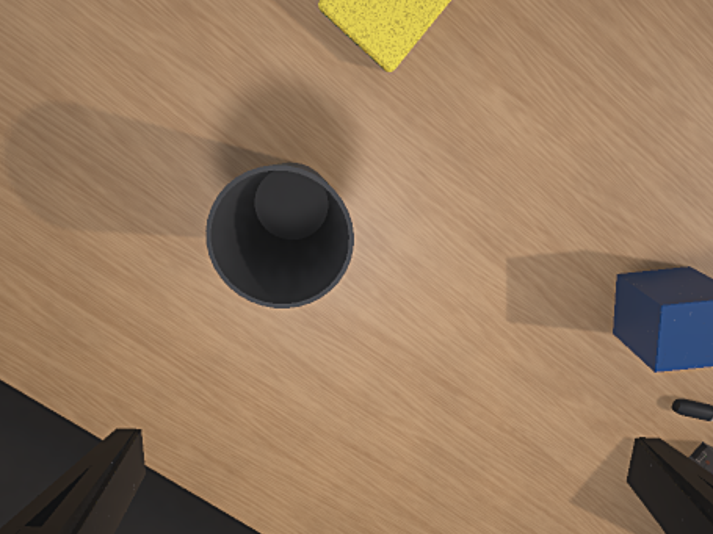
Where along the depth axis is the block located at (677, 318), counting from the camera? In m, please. 0.417 m
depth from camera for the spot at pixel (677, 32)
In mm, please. 425 mm
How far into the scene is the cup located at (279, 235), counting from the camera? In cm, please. 45.5 cm
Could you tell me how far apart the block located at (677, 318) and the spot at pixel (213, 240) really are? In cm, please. 32.5 cm
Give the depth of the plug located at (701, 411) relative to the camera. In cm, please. 50.9 cm
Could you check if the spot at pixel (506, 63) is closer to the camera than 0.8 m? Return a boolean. True
